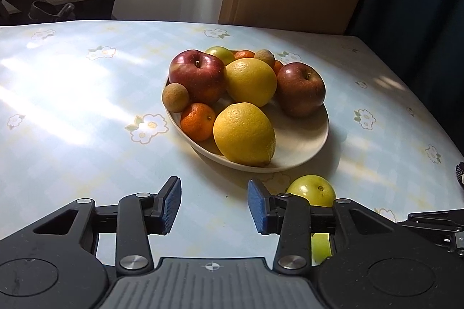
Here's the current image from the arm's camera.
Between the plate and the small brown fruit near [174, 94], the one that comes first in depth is the small brown fruit.
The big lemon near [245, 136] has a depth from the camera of 23.6 centimeters.
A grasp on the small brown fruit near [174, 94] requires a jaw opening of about 2.7 centimeters.
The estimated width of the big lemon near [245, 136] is 5.6 centimeters.
